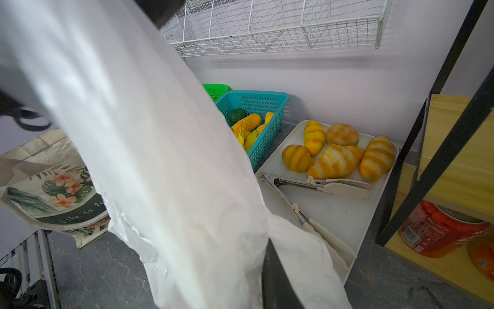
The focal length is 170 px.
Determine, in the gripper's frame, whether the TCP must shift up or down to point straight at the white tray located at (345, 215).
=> Down.
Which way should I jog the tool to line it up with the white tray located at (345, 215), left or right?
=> Right.
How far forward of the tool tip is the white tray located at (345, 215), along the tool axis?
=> 7.8 in.
